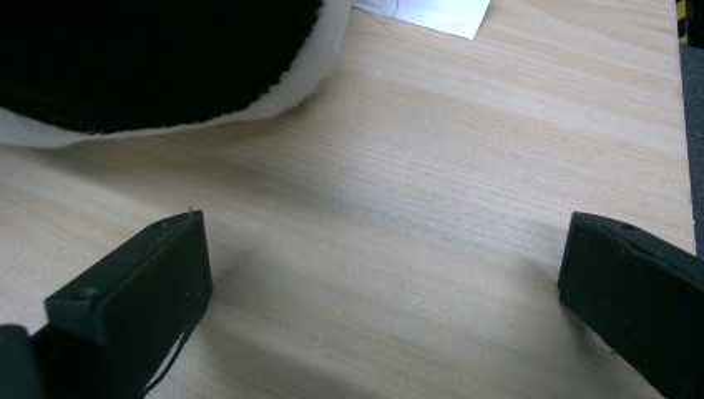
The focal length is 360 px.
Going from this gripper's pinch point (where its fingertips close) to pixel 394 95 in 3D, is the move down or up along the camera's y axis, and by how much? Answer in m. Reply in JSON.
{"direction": "up", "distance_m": 0.046}

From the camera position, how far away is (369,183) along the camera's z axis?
11.4cm

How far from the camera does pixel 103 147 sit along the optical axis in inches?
4.68

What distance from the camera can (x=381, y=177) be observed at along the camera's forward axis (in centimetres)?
11.5

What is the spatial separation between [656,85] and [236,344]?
168 mm

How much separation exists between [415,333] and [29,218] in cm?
11.8

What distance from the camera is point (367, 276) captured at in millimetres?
100

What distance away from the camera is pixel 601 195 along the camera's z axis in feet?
0.37

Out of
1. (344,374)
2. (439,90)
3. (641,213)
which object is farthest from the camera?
(439,90)

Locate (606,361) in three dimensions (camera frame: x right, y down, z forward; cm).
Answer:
(6.5, 4.1, 9.0)

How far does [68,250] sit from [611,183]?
166mm

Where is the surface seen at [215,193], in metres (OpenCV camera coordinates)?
(-0.042, -0.002, 0.111)

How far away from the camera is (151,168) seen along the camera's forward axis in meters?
0.12

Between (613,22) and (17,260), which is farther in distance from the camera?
(613,22)

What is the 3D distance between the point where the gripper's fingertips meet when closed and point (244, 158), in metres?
0.05

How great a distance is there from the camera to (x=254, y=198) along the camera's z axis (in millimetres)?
111

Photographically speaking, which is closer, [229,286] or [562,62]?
[229,286]

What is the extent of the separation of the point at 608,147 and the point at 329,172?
3.69 inches

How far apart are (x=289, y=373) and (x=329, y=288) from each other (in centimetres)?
2.3

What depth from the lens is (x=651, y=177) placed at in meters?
0.12

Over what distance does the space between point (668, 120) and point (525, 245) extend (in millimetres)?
75

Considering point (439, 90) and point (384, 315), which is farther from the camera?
point (439, 90)

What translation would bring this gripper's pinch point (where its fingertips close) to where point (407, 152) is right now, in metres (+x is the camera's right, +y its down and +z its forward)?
(0.010, -0.024, 0.007)

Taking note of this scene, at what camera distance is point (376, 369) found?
0.09 meters

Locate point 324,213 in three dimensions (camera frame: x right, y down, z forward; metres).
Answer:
(-0.008, 0.004, 0.109)

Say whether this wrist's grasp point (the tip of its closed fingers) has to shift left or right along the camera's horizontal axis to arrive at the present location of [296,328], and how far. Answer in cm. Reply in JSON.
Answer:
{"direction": "left", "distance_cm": 2.3}

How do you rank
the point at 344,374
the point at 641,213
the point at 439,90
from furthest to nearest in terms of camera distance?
the point at 439,90 > the point at 641,213 > the point at 344,374
